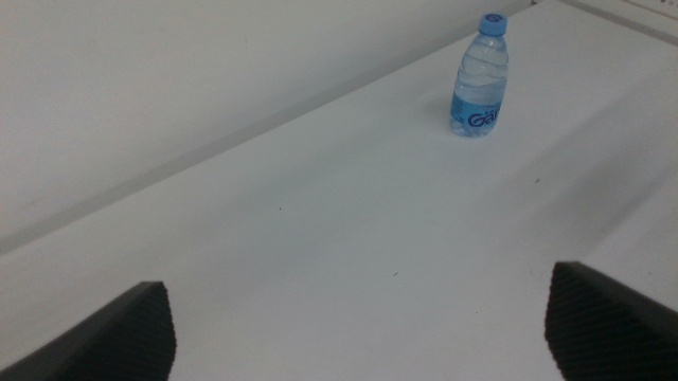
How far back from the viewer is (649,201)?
55.6 centimetres

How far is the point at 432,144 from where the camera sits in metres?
0.629

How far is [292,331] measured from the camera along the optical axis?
1.529ft

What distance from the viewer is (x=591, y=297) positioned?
3.88 inches

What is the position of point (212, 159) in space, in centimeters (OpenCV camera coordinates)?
(-17.3, -4.4, 62.8)

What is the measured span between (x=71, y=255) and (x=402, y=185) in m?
0.385

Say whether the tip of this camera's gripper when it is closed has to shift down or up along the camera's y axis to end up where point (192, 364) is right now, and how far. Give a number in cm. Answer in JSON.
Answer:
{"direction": "down", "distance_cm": 13.1}

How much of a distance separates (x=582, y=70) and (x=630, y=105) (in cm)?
9.3

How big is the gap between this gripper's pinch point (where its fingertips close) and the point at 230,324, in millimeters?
386

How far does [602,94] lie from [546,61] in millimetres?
102

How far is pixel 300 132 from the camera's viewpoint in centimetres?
65.6

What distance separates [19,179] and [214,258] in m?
0.249

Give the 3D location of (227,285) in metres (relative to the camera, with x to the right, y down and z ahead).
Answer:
(-0.123, 0.097, 0.503)

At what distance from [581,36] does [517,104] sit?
0.227 meters

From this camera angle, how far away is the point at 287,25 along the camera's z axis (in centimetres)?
65.1

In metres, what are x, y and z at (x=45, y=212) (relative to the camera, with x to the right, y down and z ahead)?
(-0.370, 0.024, 0.595)

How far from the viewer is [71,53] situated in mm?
508

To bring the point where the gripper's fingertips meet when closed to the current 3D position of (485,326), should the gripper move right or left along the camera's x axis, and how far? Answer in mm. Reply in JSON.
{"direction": "right", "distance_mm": 132}

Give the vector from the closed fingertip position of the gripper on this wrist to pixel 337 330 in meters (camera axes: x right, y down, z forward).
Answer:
(-0.010, 0.105, 0.347)

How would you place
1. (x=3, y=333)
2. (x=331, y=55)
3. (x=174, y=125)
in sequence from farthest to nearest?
(x=331, y=55), (x=174, y=125), (x=3, y=333)

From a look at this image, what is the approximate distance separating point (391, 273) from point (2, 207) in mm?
457

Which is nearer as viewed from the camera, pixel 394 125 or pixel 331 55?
pixel 394 125

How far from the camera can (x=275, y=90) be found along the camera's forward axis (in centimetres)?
70.5

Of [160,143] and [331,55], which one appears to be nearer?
[160,143]

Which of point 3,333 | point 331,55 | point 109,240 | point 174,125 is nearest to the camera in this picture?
point 3,333

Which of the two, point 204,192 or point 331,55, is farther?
point 331,55

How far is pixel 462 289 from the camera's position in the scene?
49.0 centimetres
